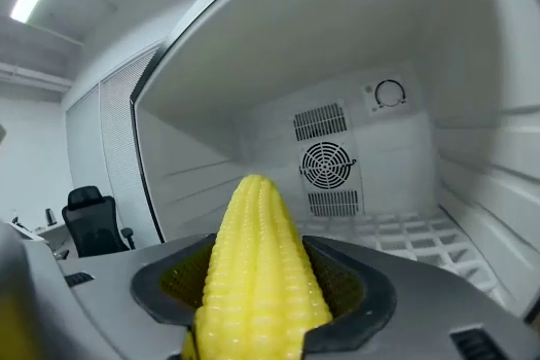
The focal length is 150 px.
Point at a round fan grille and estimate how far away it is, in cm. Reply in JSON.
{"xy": [326, 163], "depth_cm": 23.7}
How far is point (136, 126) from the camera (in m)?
0.180
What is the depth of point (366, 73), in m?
0.178
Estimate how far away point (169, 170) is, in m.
0.209
